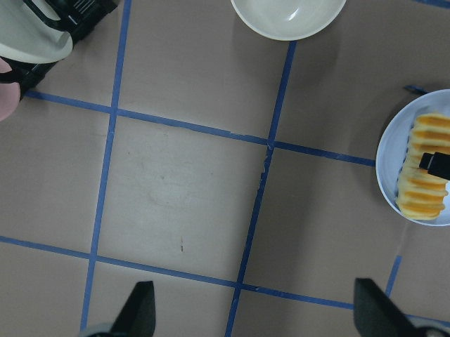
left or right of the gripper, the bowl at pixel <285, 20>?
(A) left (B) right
B

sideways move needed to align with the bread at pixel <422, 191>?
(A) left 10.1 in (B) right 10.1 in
B

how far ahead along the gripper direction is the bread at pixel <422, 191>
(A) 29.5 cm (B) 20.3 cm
A

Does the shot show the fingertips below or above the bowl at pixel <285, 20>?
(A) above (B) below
B

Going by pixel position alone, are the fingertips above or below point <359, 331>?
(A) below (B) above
B

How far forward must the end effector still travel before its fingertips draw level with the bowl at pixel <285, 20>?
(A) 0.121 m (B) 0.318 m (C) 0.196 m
B

